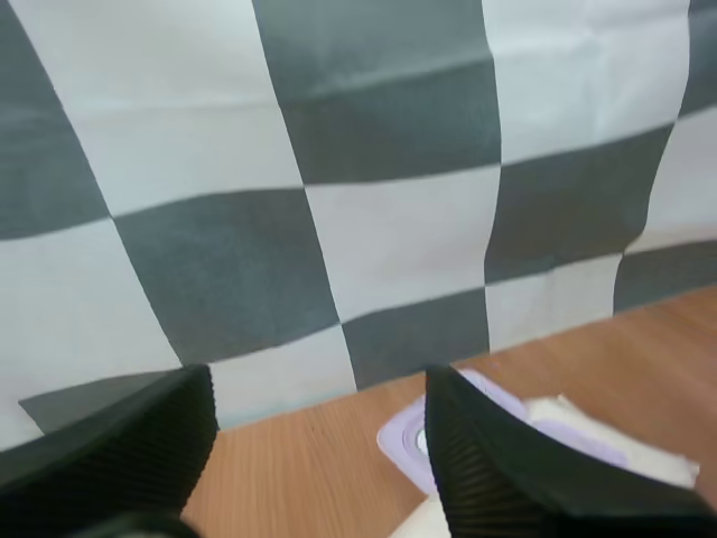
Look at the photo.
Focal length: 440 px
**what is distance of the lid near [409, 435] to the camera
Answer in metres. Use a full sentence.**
From the lens, the lid near [409, 435] is about 0.332 m away.

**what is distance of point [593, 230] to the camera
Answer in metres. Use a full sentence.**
From the lens, point [593, 230] is about 0.422 m away.

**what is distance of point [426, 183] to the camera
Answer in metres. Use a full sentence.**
From the lens, point [426, 183] is about 0.354 m away.

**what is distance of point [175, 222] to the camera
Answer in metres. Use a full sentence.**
From the lens, point [175, 222] is about 0.347 m away.

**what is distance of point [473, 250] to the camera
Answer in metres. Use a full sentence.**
From the lens, point [473, 250] is about 0.416 m away.

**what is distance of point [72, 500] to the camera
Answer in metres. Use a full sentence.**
From the lens, point [72, 500] is about 0.063 m away.

